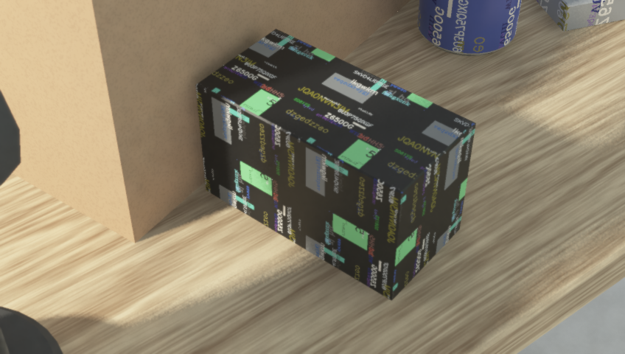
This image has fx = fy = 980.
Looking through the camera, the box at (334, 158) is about 0.454 m away.
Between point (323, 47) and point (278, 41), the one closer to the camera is point (278, 41).
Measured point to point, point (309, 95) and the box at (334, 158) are 0.048 m apart.
